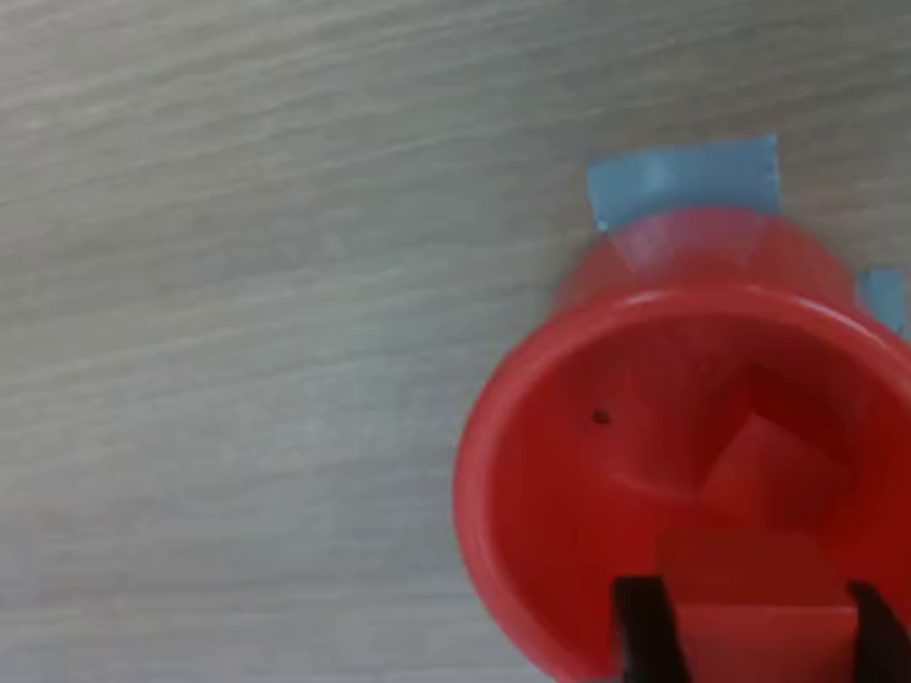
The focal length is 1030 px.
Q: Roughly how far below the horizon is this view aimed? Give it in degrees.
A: 62°
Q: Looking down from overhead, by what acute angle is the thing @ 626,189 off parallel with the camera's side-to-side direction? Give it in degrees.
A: 11°
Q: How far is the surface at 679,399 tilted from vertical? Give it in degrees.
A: 86°
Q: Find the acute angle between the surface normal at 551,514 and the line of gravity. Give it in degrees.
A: 88°
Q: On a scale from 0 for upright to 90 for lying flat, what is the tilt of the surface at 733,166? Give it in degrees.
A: 89°
